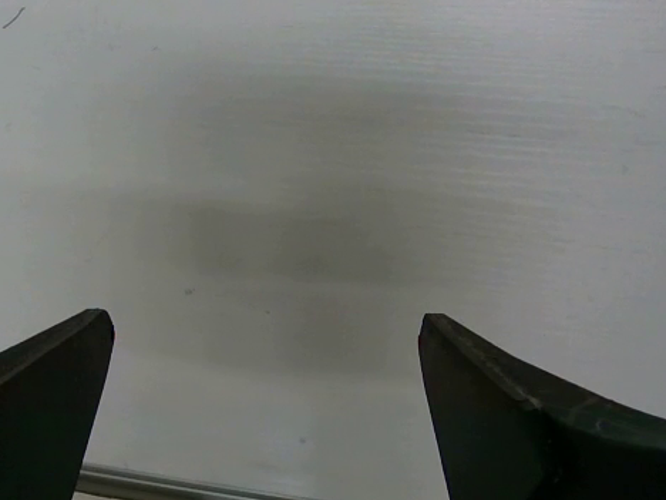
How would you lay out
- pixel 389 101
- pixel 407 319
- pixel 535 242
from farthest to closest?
1. pixel 407 319
2. pixel 535 242
3. pixel 389 101

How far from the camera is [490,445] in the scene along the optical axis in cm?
10.1

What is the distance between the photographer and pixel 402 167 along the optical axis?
0.749 ft

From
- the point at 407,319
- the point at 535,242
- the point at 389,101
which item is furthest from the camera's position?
the point at 407,319

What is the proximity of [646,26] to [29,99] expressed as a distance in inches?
9.31

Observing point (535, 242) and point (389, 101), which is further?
point (535, 242)

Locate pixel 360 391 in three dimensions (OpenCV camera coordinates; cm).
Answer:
(1.4, 7.1, 28.3)

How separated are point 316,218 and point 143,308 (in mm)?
102

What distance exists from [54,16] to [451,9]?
15.1cm

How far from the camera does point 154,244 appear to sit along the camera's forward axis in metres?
0.25

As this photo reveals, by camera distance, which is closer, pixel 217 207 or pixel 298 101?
pixel 298 101

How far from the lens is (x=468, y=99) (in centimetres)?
21.4

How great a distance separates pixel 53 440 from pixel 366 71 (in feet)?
0.54

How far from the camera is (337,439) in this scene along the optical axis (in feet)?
0.98

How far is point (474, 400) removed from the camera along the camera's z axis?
10.9 centimetres

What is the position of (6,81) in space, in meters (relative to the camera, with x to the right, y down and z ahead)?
(-0.137, -0.071, 0.224)

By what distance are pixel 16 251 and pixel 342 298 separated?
162 millimetres

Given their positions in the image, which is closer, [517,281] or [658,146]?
[658,146]

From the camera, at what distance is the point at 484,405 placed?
104mm

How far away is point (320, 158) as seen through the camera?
9.02 inches

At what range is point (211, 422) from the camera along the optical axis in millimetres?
303

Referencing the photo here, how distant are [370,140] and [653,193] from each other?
111 mm

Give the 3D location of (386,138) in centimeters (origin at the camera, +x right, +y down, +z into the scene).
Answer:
(2.1, -4.4, 22.4)
